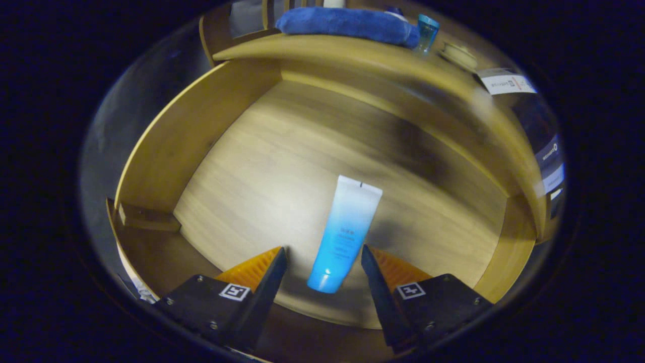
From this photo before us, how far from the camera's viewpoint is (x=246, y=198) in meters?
0.17

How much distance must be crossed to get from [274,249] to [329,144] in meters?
0.14

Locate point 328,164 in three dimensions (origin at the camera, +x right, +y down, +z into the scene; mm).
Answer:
(3, -30, 178)

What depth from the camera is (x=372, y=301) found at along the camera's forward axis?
0.474 feet

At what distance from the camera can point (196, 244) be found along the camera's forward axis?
0.535 ft

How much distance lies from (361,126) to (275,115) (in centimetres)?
11.5

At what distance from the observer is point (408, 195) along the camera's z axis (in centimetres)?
16.7

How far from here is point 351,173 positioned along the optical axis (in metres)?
0.17

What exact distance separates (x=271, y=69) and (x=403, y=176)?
252mm

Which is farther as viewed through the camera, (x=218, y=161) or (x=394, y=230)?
(x=218, y=161)

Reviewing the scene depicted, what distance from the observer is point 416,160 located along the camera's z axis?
0.572 ft

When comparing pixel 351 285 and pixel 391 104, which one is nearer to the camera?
pixel 351 285

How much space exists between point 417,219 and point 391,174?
0.07 metres

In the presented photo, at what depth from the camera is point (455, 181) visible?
0.547 feet

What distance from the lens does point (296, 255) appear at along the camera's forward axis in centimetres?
16.0

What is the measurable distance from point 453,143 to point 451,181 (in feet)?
0.20

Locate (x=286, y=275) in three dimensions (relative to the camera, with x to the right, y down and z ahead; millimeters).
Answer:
(-45, 111, 157)

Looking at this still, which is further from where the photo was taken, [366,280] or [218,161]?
[218,161]

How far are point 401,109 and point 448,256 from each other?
0.23m

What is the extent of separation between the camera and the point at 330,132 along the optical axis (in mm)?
185

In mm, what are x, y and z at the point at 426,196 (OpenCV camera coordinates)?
(114, 11, 165)
